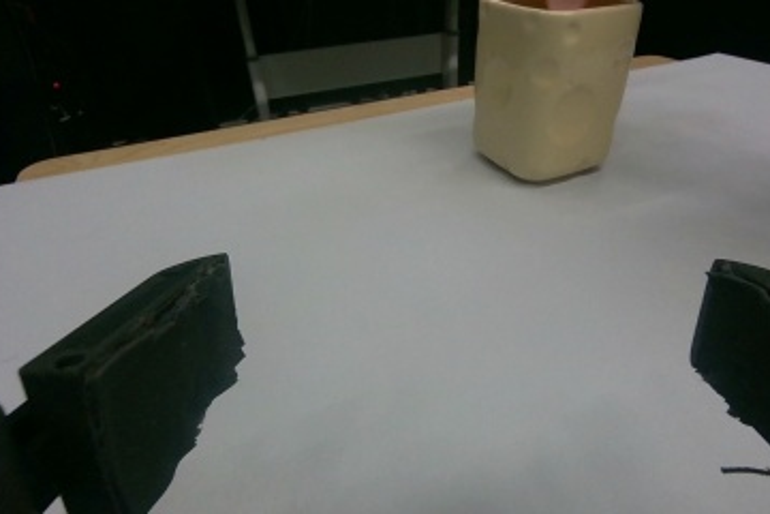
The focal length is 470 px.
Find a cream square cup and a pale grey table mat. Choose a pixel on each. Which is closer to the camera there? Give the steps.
Cream square cup: at (555, 91), depth: about 28.4 cm
Pale grey table mat: at (396, 279), depth: about 24.9 cm
Depths: 24.9 < 28.4
Answer: pale grey table mat
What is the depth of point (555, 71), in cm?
27.7
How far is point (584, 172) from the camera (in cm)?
34.5
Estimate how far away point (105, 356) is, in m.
0.057
